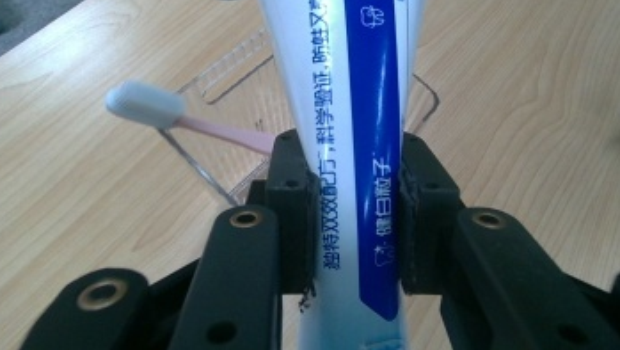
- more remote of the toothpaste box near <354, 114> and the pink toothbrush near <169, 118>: The pink toothbrush.
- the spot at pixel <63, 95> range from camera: 31 centimeters.
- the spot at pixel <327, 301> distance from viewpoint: 9 centimeters.
